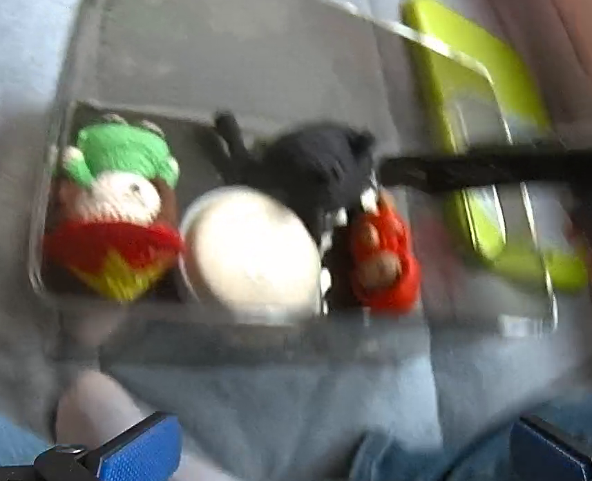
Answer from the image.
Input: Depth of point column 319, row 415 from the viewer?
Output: Approximately 13.5 inches
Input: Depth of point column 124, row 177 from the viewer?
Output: Approximately 11.3 inches
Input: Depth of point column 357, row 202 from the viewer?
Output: Approximately 14.6 inches
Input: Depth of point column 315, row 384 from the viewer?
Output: Approximately 13.9 inches
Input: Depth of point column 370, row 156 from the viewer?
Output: Approximately 14.9 inches
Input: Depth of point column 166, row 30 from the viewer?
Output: Approximately 16.0 inches
